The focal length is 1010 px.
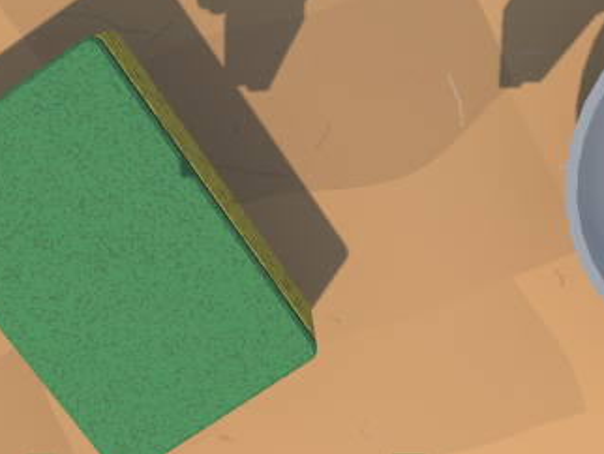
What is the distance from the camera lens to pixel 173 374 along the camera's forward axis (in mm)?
251

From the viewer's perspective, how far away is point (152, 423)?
9.99 inches

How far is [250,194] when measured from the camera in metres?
0.28

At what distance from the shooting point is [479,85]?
273 millimetres

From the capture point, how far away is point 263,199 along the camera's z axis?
27.8 centimetres

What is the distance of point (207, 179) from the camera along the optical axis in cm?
25.3

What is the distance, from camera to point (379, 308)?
11.27 inches

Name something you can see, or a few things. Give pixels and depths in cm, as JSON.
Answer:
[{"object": "sponge", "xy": [109, 254], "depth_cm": 24.3}]

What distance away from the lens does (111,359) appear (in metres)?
0.25
